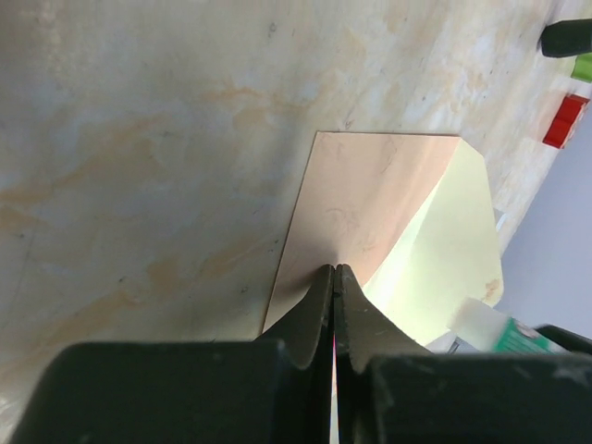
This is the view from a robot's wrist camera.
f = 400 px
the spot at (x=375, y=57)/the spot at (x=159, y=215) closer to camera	the spot at (x=159, y=215)
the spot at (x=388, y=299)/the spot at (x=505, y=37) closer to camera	the spot at (x=505, y=37)
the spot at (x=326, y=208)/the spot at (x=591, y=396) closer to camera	the spot at (x=591, y=396)
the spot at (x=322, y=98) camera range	10 centimetres
